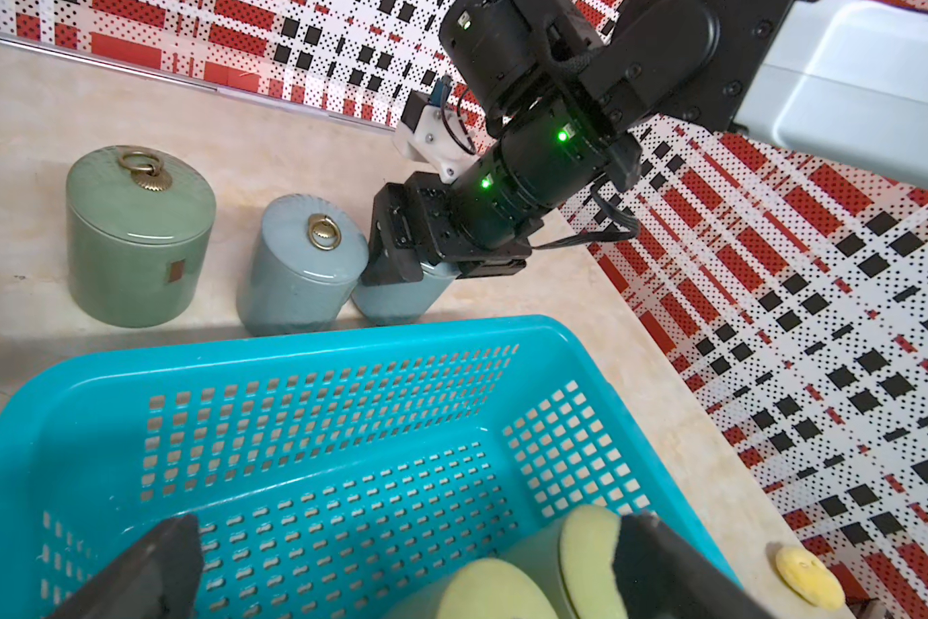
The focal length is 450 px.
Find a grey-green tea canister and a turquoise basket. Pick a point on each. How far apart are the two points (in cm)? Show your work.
Grey-green tea canister: at (140, 202), depth ≈ 26.7 cm
Turquoise basket: at (365, 458), depth ≈ 32.9 cm
Difference across the image ≈ 20.7 cm
Depth difference = 32.9 - 26.7 = 6.2 cm
Total distance = √(difference across the image² + depth difference²) = √(20.7² + 6.2²) = 21.6 cm
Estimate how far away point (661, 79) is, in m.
0.209
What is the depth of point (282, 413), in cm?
25.4
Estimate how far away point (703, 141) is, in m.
0.681
